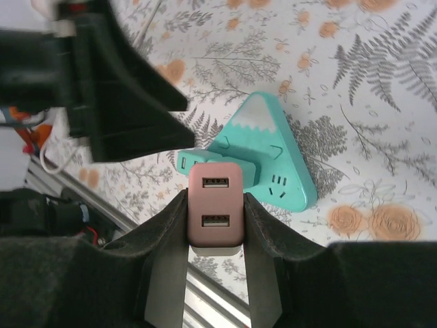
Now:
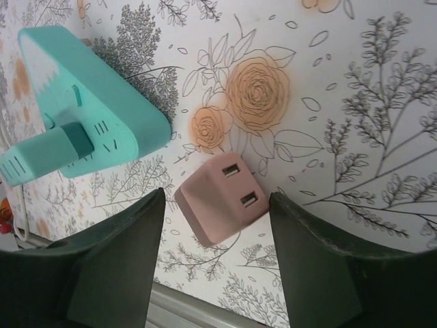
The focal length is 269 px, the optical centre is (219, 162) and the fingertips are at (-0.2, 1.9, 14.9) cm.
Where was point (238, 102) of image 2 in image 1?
[378, 221]
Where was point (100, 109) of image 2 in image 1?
[291, 172]
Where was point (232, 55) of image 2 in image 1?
[391, 197]
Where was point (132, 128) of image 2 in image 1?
[308, 197]
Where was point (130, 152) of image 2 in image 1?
[293, 207]
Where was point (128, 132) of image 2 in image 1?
[304, 197]
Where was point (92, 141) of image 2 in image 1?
[261, 179]
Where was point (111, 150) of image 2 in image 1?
[274, 195]
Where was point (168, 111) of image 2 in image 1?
[319, 192]
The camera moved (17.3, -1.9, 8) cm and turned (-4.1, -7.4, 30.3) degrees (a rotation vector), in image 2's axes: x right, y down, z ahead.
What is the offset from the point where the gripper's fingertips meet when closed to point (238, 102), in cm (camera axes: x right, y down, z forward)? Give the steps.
In image 1: (378, 221)
Lens distortion: small
With the camera's turn undone = (378, 221) rotated by (4.1, 7.4, -30.3) degrees = (431, 101)
Disparity in x = 431 − 238 = 193 px
Pixels from centre = 431 − 219 = 212 px
Depth = (focal length × move right − pixels from centre × move ahead) / disparity = (269 × 17.3 − 212 × 8) / 193 = (4653.7 − 1696) / 193 = 2957.7 / 193 = 15.3 cm
Right of the camera = (x − centre x) × depth / focal length = (238 − 219) × 15.3 / 269 = 1.1 cm
Down from the camera = (y − centre y) × depth / focal length = (102 − 162) × 15.3 / 269 = -3.4 cm
Offset = (right, down, depth) − fingertips = (1.1, -3.4, 15.3) − (-0.2, 1.9, 14.9) = (1.3, -5.3, 0.4) cm
Would closing now pinch that exact spot? no
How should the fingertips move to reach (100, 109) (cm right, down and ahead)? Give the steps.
In image 1: (291, 172)
Lens distortion: small
With the camera's turn undone = (291, 172) rotated by (4.1, 7.4, -30.3) degrees = (318, 105)
Disparity in x = 318 − 100 = 218 px
Pixels from centre = 318 − 219 = 99 px
Depth = (focal length × move right − pixels from centre × move ahead) / disparity = (269 × 17.3 − 99 × 8) / 218 = (4653.7 − 792) / 218 = 3861.7 / 218 = 17.7 cm
Right of the camera = (x − centre x) × depth / focal length = (100 − 219) × 17.7 / 269 = -7.8 cm
Down from the camera = (y − centre y) × depth / focal length = (109 − 162) × 17.7 / 269 = -3.5 cm
Offset = (right, down, depth) − fingertips = (-7.8, -3.5, 17.7) − (-0.2, 1.9, 14.9) = (-7.6, -5.4, 2.8) cm
Would closing now pinch that exact spot? no
